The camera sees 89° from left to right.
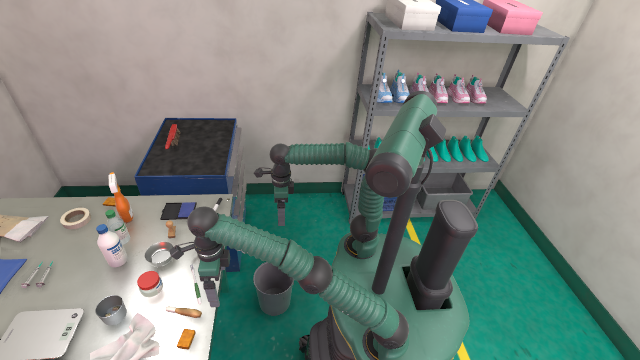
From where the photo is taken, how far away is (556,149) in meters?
2.467

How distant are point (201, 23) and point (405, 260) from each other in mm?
1796

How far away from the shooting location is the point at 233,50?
2124mm

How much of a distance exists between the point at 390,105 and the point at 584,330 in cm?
190.2

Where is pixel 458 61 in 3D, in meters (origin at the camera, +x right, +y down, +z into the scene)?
(0.977, -0.836, 2.327)

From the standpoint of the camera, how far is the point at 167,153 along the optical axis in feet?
6.171

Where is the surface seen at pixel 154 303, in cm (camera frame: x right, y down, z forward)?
(-61.4, 45.8, 122.4)

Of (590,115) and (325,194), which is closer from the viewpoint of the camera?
(590,115)

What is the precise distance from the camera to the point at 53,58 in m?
2.045

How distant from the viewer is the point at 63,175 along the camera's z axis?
259.1 centimetres

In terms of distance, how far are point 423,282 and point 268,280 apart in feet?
4.124

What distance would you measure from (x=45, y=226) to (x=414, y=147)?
1639 millimetres

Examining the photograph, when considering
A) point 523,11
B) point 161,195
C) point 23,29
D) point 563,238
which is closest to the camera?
point 161,195

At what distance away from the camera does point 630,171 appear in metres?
1.948

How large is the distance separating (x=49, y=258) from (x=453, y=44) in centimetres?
253.1

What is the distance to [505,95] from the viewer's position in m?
2.362

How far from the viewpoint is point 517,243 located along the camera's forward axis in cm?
265.5

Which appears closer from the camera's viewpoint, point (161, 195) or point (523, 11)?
point (161, 195)

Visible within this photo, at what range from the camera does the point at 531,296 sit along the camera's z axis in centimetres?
228.1

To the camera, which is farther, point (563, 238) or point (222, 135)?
point (563, 238)

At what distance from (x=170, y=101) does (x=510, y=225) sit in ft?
9.414

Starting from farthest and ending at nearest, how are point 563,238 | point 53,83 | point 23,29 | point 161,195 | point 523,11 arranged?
point 563,238 > point 53,83 > point 23,29 > point 523,11 > point 161,195

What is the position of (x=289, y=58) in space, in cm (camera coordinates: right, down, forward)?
(-20.3, -80.8, 219.3)
